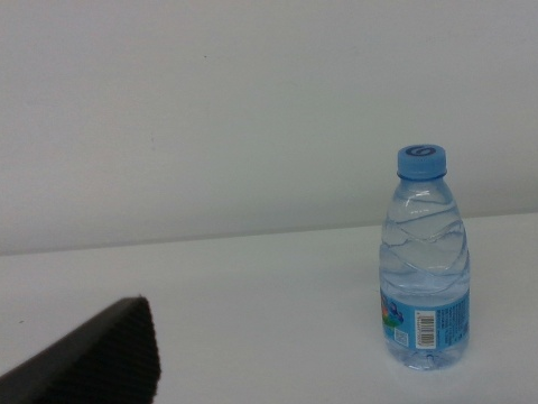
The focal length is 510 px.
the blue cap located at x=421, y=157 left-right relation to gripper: right
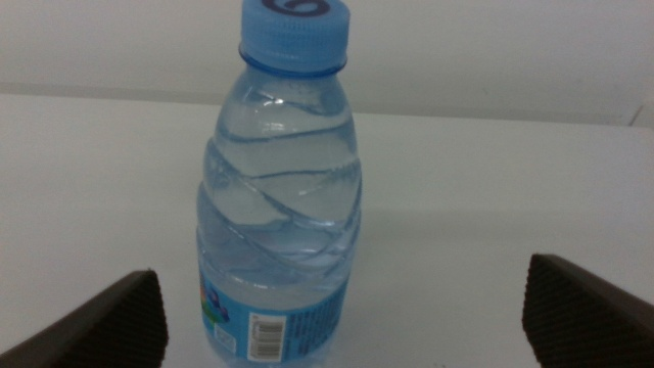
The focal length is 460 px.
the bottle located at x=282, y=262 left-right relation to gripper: left
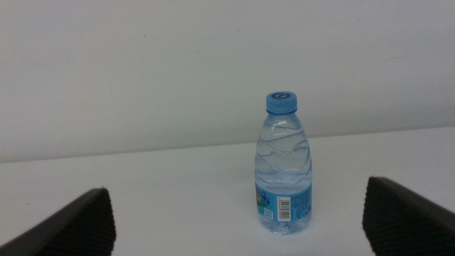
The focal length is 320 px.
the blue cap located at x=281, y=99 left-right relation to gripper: right
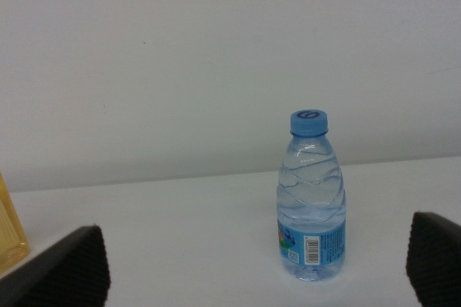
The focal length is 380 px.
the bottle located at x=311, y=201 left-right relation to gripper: right
